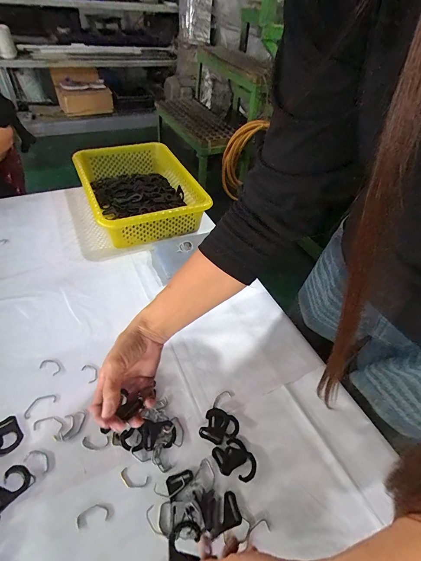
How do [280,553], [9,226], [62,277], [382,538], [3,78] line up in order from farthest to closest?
[3,78] → [9,226] → [62,277] → [280,553] → [382,538]

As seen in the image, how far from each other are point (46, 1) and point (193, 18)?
966 millimetres

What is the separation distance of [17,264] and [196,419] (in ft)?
1.562

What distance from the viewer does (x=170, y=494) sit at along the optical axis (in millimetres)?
353

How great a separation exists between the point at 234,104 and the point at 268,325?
2109 mm

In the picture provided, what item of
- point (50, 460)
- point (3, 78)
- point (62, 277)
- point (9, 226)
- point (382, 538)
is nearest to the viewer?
point (382, 538)

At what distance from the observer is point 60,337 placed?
48.8cm

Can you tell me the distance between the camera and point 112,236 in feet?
1.998

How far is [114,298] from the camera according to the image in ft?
1.832

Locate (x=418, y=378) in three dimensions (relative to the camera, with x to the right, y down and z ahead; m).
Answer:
(0.279, 0.131, 0.387)

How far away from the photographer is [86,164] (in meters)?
0.759

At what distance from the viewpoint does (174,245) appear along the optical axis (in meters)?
0.621

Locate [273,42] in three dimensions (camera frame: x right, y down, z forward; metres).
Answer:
(0.231, -0.871, 1.055)

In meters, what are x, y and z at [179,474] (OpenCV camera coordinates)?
(-0.040, 0.249, 0.369)

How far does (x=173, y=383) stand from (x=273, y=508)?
0.663ft

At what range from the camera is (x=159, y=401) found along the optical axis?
0.426 meters

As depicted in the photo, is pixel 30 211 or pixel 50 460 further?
pixel 30 211

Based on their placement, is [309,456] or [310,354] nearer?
[309,456]

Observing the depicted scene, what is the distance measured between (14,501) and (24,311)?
290 millimetres

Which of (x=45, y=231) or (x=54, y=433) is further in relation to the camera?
(x=45, y=231)

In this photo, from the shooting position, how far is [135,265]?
2.034 feet

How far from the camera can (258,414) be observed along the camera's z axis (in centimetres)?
42.7

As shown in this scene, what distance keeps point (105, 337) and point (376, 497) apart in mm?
447
